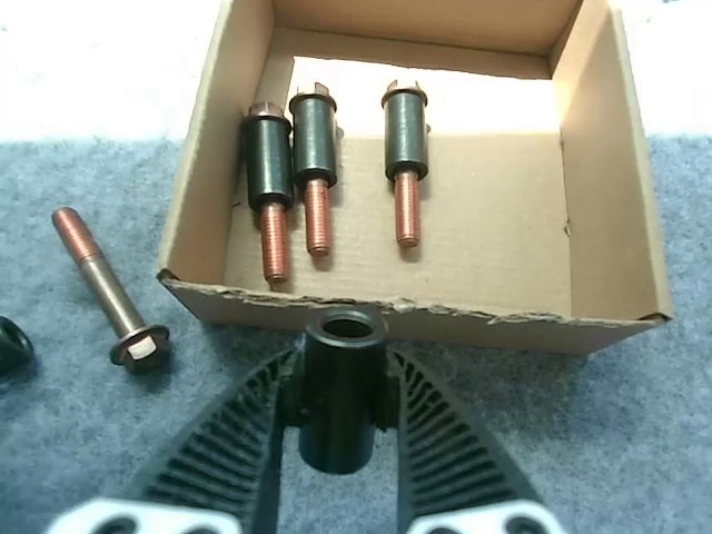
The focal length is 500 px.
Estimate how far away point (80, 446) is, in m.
0.171
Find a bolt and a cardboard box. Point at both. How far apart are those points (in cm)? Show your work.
Bolt: at (141, 349), depth ≈ 17.2 cm
Cardboard box: at (540, 255), depth ≈ 21.1 cm
Difference across the image ≈ 15.3 cm
Depth difference = 21.1 - 17.2 = 3.9 cm
Total distance = sqrt(difference across the image^2 + depth difference^2) = sqrt(15.3^2 + 3.9^2) = 15.8 cm
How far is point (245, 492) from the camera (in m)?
0.081
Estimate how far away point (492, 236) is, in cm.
21.3
